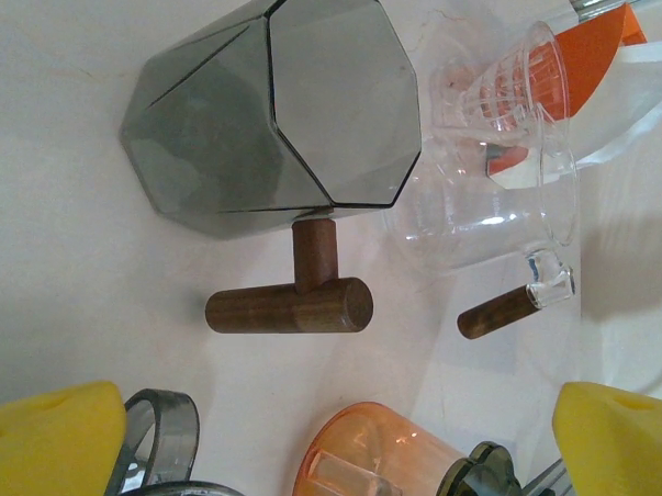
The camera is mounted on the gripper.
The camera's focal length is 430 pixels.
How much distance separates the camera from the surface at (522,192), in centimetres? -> About 25.8 centimetres from the camera.
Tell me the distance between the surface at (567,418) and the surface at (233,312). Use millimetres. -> I get 128 millimetres.
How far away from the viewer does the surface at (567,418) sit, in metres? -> Approximately 0.090 metres.
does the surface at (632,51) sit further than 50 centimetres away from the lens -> no
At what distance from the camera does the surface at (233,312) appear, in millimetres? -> That's 180 millimetres.
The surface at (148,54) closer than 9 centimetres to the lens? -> no
